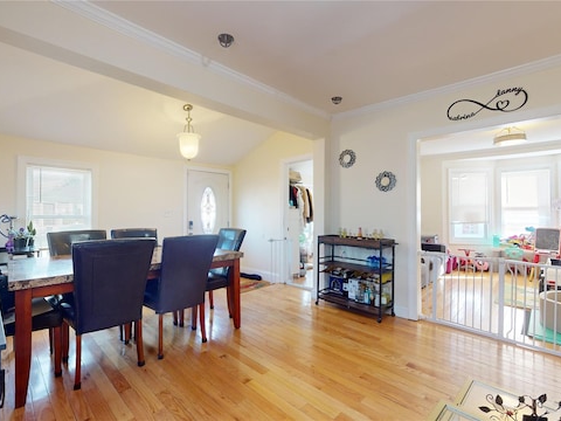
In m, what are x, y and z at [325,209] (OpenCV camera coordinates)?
(0.59, -0.01, 3.86)

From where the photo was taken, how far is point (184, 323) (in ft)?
9.89

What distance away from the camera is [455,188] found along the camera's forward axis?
6.40m

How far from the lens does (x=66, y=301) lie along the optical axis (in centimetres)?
220

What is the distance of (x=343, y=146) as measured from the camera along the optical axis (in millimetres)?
3840

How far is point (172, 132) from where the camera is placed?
4.15 m

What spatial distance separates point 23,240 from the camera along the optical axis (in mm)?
3242

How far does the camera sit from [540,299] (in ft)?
10.4

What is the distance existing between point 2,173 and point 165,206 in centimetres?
205

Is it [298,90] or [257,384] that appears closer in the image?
[257,384]

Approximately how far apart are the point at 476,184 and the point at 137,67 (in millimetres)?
6694

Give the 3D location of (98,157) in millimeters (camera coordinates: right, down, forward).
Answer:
(-2659, -774, 4077)

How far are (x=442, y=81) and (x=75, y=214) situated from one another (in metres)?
4.76

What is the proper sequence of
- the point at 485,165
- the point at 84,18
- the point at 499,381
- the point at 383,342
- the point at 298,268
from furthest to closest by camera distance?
the point at 485,165 → the point at 298,268 → the point at 383,342 → the point at 499,381 → the point at 84,18

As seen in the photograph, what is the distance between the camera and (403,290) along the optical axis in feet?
11.0

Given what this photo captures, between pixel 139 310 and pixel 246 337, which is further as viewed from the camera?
pixel 246 337

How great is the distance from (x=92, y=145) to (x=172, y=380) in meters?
3.44

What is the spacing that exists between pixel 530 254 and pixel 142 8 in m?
6.70

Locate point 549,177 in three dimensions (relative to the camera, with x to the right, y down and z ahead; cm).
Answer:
(497, -62, 559)

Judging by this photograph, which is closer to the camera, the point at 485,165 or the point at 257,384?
the point at 257,384

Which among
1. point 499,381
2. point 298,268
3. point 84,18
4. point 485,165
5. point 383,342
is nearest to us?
point 84,18

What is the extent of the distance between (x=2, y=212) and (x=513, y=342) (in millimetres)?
5602

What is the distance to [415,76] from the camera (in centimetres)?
278
